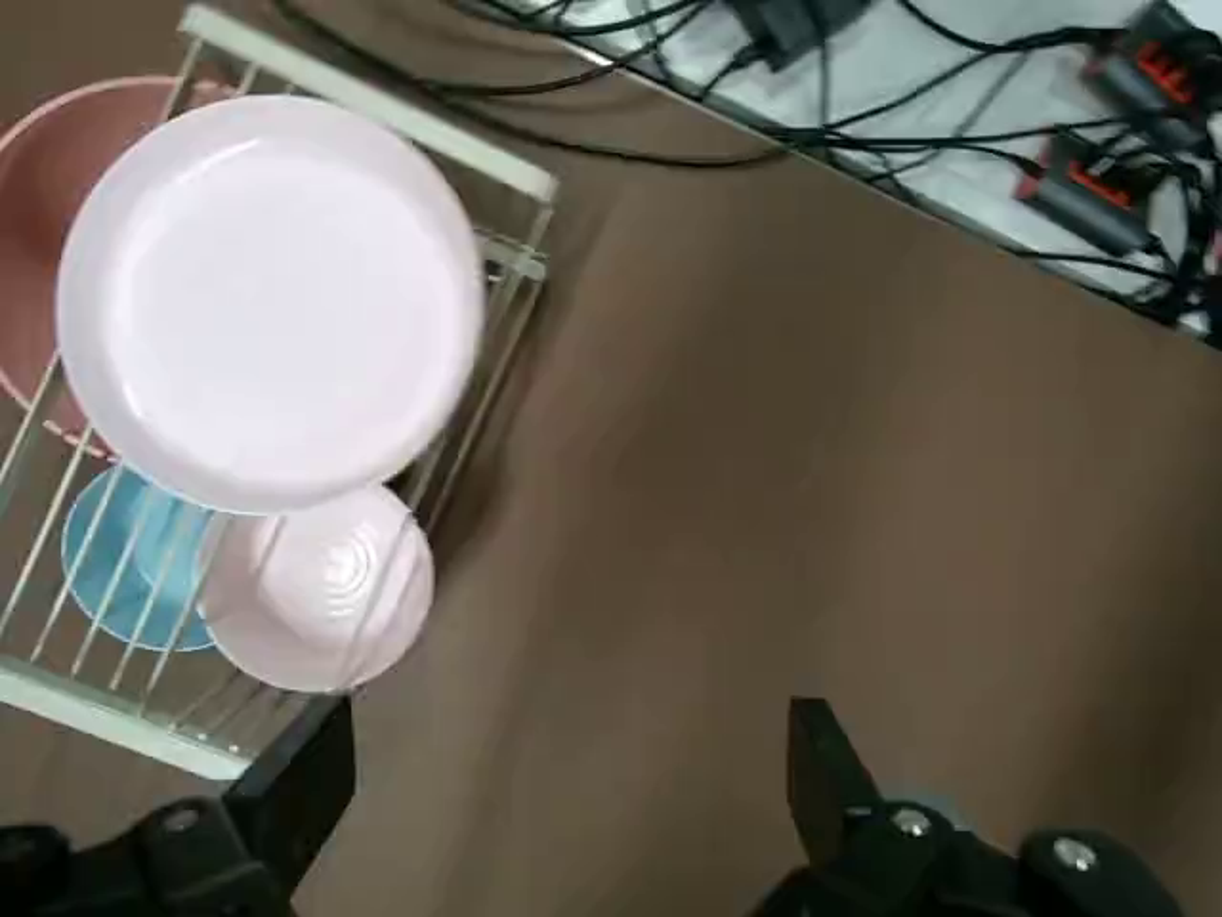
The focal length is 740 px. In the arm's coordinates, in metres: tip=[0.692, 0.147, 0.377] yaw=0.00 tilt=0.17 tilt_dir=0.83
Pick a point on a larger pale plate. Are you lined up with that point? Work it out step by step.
Larger pale plate: at (268, 308)
Spot straight below the gripper: (549, 541)
Error right in the picture ≈ -0.131 m
Error up in the picture ≈ 0.124 m
Picture right, in the arm's axes = (cos(yaw), sin(yaw)) = (cos(0.00), sin(0.00)) = (1.000, 0.000)
Picture up, in the arm's axes = (-sin(yaw), cos(yaw)) = (0.000, 1.000)
Move = error right × picture right + error up × picture up = -0.131 × (1.000, 0.000) + 0.124 × (0.000, 1.000) = (-0.131, 0.124) m
Target = tip + move = (0.692, 0.147) + (-0.131, 0.124) = (0.561, 0.271) m
Length of the move = √((-0.131)² + 0.124²) = 0.180 m
Lined up (within 0.02 m)? 0.180 ≥ 0.02, so no
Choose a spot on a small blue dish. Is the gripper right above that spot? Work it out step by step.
Small blue dish: at (128, 554)
Spot straight below the gripper: (549, 541)
Error right in the picture ≈ -0.241 m
Error up in the picture ≈ 0.002 m
Picture right, in the arm's axes = (cos(yaw), sin(yaw)) = (cos(0.00), sin(0.00)) = (1.000, 0.000)
Picture up, in the arm's axes = (-sin(yaw), cos(yaw)) = (0.000, 1.000)
Move = error right × picture right + error up × picture up = -0.241 × (1.000, 0.000) + 0.002 × (0.000, 1.000) = (-0.241, 0.002) m
Target = tip + move = (0.692, 0.147) + (-0.241, 0.002) = (0.451, 0.149) m
Length of the move = √((-0.241)² + 0.002²) = 0.241 m
Lined up (within 0.02 m)? 0.241 ≥ 0.02, so no
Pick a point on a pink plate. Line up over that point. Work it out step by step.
Pink plate: at (323, 581)
Spot straight below the gripper: (549, 541)
Error right in the picture ≈ -0.127 m
Error up in the picture ≈ -0.012 m
Picture right, in the arm's axes = (cos(yaw), sin(yaw)) = (cos(0.00), sin(0.00)) = (1.000, 0.000)
Picture up, in the arm's axes = (-sin(yaw), cos(yaw)) = (0.000, 1.000)
Move = error right × picture right + error up × picture up = -0.127 × (1.000, 0.000) + (-0.012) × (0.000, 1.000) = (-0.127, -0.012) m
Target = tip + move = (0.692, 0.147) + (-0.127, -0.012) = (0.565, 0.135) m
Length of the move = √((-0.127)² + (-0.012)²) = 0.128 m
Lined up before moving (within 0.02 m)? 0.128 ≥ 0.02, so no
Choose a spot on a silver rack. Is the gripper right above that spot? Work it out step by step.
Silver rack: at (501, 287)
Spot straight below the gripper: (549, 541)
Error right in the picture ≈ -0.034 m
Error up in the picture ≈ 0.177 m
Picture right, in the arm's axes = (cos(yaw), sin(yaw)) = (cos(0.00), sin(0.00)) = (1.000, 0.000)
Picture up, in the arm's axes = (-sin(yaw), cos(yaw)) = (0.000, 1.000)
Move = error right × picture right + error up × picture up = -0.034 × (1.000, 0.000) + 0.177 × (0.000, 1.000) = (-0.034, 0.177) m
Target = tip + move = (0.692, 0.147) + (-0.034, 0.177) = (0.658, 0.324) m
Length of the move = √((-0.034)² + 0.177²) = 0.180 m
Lined up (within 0.02 m)? 0.180 ≥ 0.02, so no
